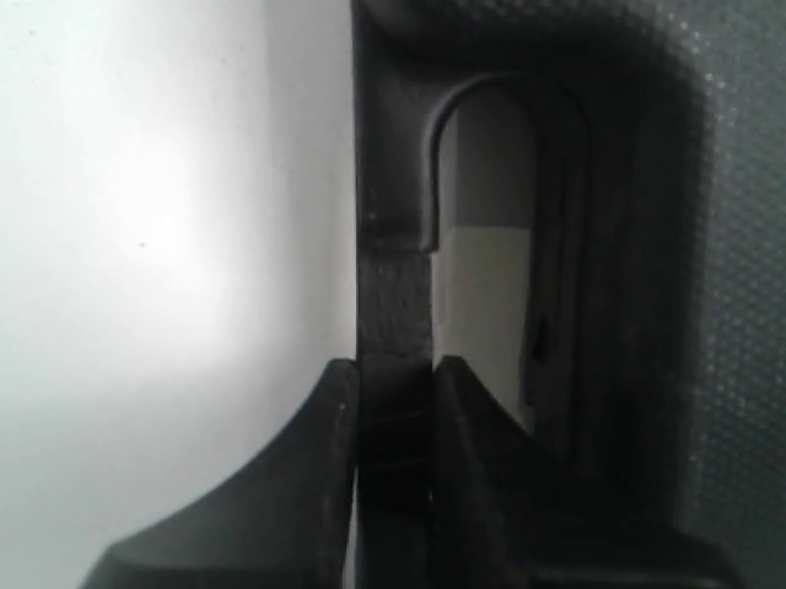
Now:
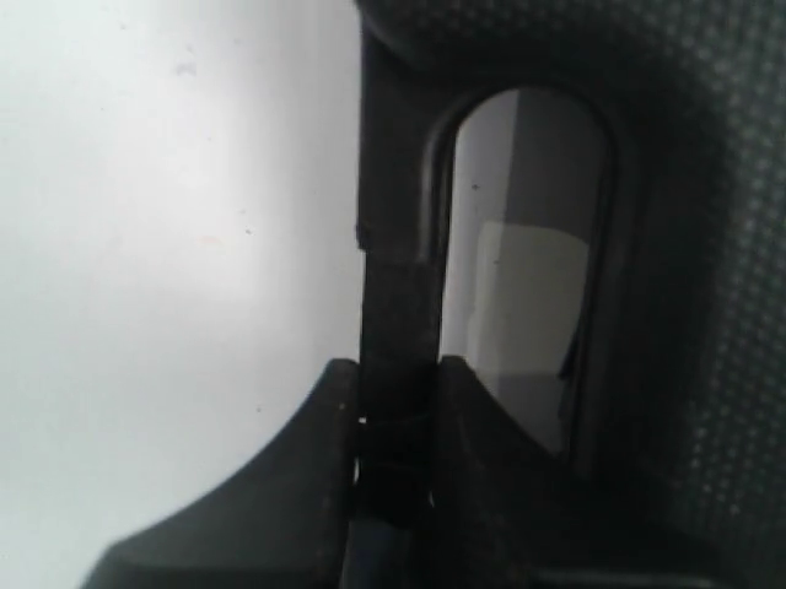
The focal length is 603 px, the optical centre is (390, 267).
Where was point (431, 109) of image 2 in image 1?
moved
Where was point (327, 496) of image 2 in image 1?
on the gripper
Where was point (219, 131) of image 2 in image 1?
out of view
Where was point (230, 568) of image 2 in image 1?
on the gripper
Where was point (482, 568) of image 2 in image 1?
on the gripper
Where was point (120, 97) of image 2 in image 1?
out of view
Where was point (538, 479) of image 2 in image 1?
on the gripper
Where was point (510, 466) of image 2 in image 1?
on the gripper
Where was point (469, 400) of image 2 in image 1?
on the gripper
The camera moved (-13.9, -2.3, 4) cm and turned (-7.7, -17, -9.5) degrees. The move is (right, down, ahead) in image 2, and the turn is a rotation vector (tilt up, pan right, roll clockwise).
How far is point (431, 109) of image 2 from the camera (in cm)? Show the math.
In image 1: it moved, so can't triangulate
Depth: about 9.3 cm
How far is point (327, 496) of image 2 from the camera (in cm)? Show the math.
In image 1: it moves with the camera, so can't triangulate
Depth: about 6.9 cm
